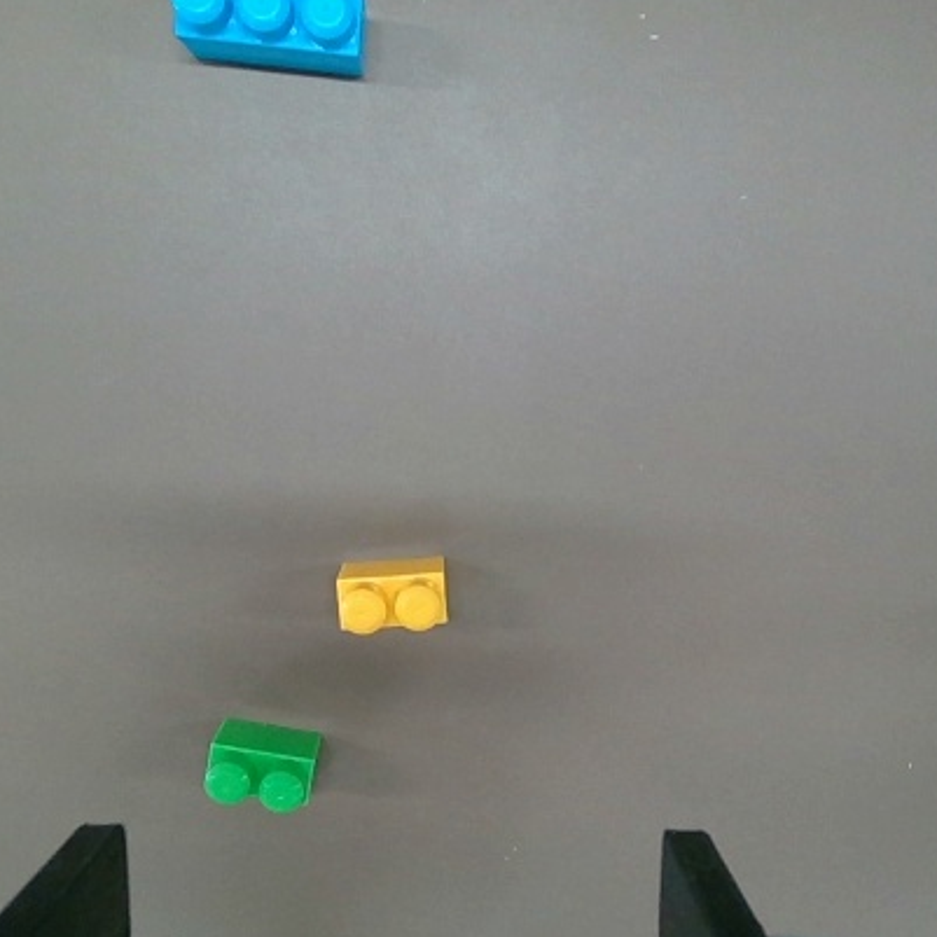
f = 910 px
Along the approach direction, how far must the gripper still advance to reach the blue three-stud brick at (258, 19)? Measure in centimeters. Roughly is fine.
31 cm

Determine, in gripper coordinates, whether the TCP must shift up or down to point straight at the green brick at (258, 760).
down

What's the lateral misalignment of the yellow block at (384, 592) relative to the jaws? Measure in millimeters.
31 mm left

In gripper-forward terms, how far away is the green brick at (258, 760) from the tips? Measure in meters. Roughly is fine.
0.36 m

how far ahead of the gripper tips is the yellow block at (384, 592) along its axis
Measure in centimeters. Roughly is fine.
35 cm

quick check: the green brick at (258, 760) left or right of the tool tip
left

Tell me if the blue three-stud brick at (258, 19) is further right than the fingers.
no

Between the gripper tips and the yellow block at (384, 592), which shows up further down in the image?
the gripper tips

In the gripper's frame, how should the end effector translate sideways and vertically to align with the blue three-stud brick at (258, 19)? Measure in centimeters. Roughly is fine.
9 cm left, 28 cm up

